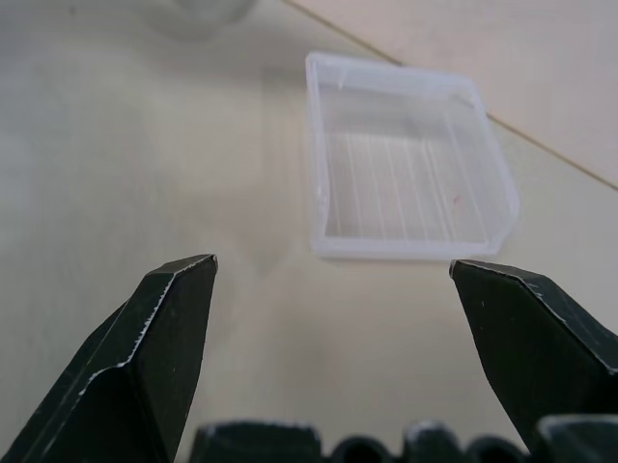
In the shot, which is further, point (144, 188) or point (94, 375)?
point (144, 188)

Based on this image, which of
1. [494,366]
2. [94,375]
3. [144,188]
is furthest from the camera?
[144,188]

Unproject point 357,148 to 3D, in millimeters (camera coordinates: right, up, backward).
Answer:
(36, 54, -245)

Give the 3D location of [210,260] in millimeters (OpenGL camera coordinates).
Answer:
(-24, -8, -98)

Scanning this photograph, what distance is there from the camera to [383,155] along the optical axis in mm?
248

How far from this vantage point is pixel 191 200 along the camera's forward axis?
199 mm

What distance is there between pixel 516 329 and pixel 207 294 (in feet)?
0.23

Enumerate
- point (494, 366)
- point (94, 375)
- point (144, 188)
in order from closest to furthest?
point (94, 375)
point (494, 366)
point (144, 188)

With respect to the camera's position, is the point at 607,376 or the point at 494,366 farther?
the point at 494,366

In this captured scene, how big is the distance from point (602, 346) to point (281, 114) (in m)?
0.21

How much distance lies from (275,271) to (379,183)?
92 mm

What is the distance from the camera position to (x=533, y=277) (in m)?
0.08

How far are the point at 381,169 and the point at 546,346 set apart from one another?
186mm

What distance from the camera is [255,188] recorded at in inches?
8.33

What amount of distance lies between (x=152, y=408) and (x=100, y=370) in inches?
0.45

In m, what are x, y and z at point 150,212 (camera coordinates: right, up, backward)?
(-0.076, 0.010, -0.190)

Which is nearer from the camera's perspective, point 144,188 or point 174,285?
point 174,285

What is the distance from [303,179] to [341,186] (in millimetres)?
23

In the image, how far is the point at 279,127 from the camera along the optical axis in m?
0.24

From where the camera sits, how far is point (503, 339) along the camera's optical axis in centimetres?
7.9

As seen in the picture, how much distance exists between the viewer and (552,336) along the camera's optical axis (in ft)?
0.21

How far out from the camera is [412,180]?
0.799 feet

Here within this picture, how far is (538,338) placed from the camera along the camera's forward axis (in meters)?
0.07
